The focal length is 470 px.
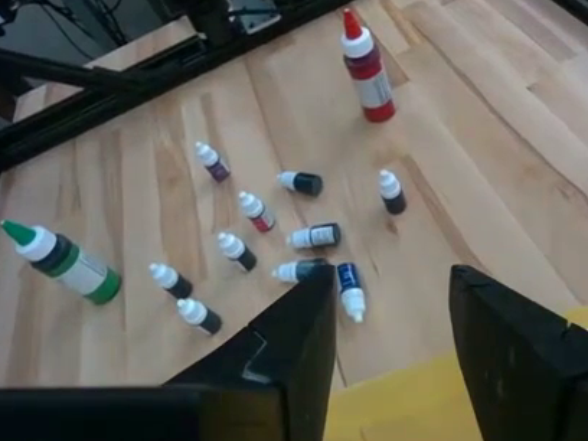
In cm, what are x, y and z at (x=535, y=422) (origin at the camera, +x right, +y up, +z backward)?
(3.7, -3.1, -6.8)

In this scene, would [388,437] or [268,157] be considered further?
[268,157]

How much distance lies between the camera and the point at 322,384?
83 millimetres

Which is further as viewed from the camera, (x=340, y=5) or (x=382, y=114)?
(x=340, y=5)

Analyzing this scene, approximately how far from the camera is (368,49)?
0.415 meters

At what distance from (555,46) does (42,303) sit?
58.7 centimetres

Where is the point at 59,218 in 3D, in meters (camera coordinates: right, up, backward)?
(-0.271, 0.003, -0.591)

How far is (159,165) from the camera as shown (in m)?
0.578

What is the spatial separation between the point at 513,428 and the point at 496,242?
0.304 meters

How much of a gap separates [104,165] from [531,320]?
61.8cm

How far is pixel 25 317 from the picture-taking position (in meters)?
0.514

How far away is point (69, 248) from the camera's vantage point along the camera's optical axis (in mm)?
440

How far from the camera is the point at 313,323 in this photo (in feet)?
0.251

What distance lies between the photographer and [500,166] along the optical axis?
1.277 ft

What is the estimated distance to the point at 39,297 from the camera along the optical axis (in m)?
0.524

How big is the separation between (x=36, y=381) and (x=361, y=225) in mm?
326

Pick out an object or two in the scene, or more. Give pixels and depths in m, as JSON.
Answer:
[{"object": "red-topped bottle", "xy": [368, 71], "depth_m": 0.429}]

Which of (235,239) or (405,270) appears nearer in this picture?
(405,270)
